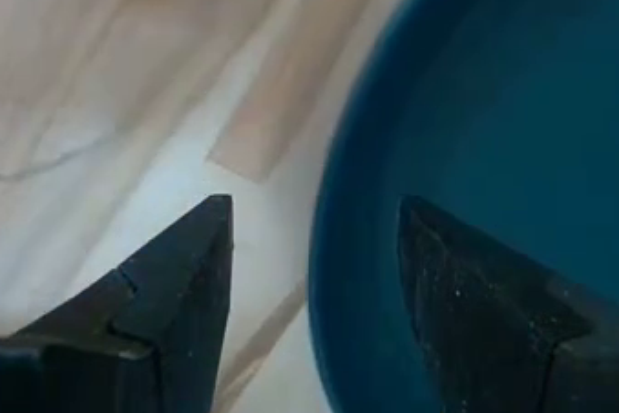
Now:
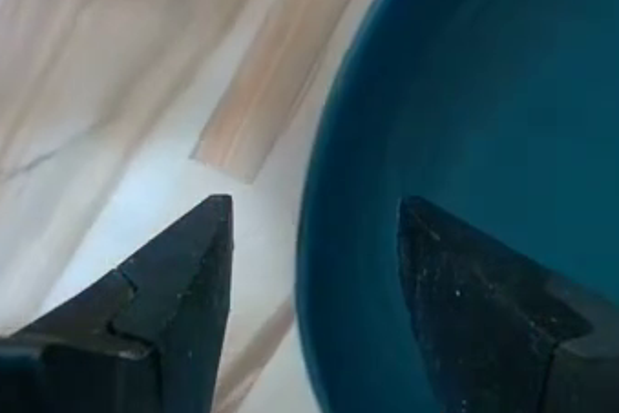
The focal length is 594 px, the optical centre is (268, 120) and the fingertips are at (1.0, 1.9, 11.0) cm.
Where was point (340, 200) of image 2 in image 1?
[349, 201]
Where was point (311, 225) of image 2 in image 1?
[323, 224]
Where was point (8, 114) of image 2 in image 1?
[39, 114]
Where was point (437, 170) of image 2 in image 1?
[442, 171]
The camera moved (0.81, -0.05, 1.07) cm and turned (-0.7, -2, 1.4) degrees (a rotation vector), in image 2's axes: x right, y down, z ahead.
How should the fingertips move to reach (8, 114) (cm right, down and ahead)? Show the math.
In image 1: (39, 114)
Lens distortion: small
With the camera's turn undone = (39, 114) rotated by (0.7, 2, -1.4) degrees = (62, 112)
Parallax in x = 62 − 8 = 54 px
Pixels from centre = 62 − 268 = -206 px
Depth = (focal length × move right − pixels from centre × move ahead) ÷ parallax = (594 × 0.81 − (-206) × 1.07) ÷ 54 = (481.14 − (-220.42)) ÷ 54 = 701.56 ÷ 54 = 13.0 cm
Right of the camera = (x − centre x) × depth ÷ focal length = (8 − 268) × 13.0 ÷ 594 = -5.7 cm
Down from the camera = (y − centre y) × depth ÷ focal length = (114 − 120) × 13.0 ÷ 594 = -0.1 cm
Offset = (right, down, depth) − fingertips = (-5.7, -0.1, 13.0) − (1.0, 1.9, 11.0) = (-6.7, -2.0, 2.0) cm
Between the fingers? no
